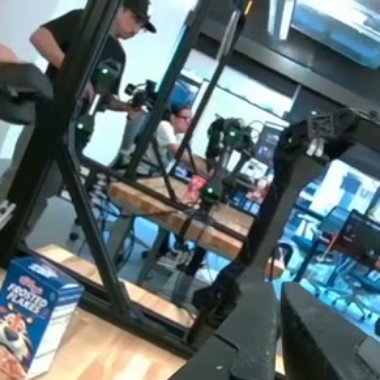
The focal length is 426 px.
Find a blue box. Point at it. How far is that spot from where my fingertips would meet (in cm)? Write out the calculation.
Where the fingertips would meet: pixel (287, 303), depth ≈ 10.9 cm
Blue box: pixel (30, 318), depth ≈ 46.2 cm
Forward = object depth - fingertip depth = 46.2 - 10.9 = 35.3 cm
Right of the fingertips ≈ -24.6 cm
Down from the fingertips ≈ 7.7 cm
Straight-line distance = √(forward² + right² + down²) = √(35.3² + (-24.6)² + 7.7²) = 43.7 cm
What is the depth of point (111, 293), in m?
0.68
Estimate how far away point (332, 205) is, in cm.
396.7
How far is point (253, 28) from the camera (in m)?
4.01
